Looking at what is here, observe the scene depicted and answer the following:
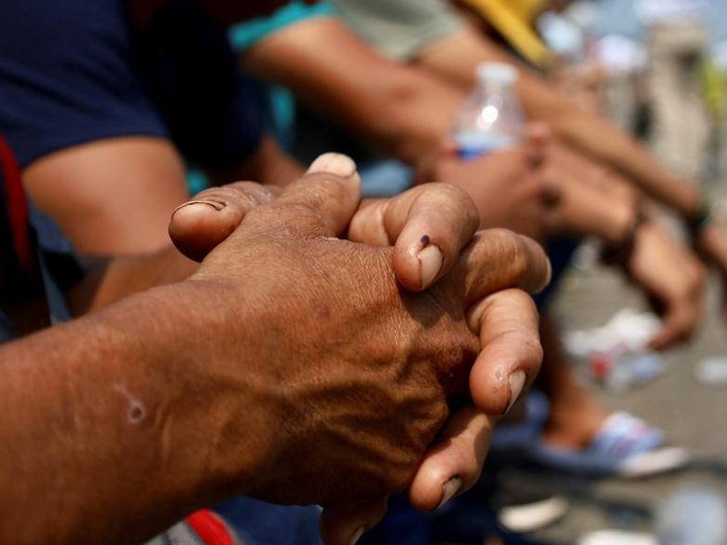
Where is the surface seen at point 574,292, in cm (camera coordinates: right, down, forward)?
(124, 11, 647)

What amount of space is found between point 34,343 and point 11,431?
0.08m

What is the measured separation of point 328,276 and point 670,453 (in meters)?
2.57

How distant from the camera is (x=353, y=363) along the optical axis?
1.07 m

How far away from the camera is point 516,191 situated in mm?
2175

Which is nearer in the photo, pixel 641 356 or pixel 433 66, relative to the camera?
pixel 433 66

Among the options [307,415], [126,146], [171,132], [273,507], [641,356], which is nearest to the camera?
[307,415]

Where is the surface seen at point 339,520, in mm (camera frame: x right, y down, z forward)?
(-24, 257, 1161)

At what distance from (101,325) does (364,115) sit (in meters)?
1.97

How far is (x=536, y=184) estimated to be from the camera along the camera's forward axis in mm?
2228

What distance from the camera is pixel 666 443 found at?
11.6 feet

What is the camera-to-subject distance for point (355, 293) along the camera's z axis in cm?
108

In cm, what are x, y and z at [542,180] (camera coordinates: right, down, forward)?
(37, -19, 227)

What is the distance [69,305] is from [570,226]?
1.63 meters

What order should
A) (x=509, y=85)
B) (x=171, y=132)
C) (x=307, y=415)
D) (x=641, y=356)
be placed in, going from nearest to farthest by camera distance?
(x=307, y=415) < (x=171, y=132) < (x=509, y=85) < (x=641, y=356)

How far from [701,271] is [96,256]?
202 cm

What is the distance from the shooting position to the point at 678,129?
871 cm

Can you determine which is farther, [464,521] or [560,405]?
[560,405]

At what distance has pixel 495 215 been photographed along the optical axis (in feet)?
6.83

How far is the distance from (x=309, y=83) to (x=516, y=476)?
1.44 m

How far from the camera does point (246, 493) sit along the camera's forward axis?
102cm

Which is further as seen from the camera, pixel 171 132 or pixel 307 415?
pixel 171 132

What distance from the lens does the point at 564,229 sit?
287 cm
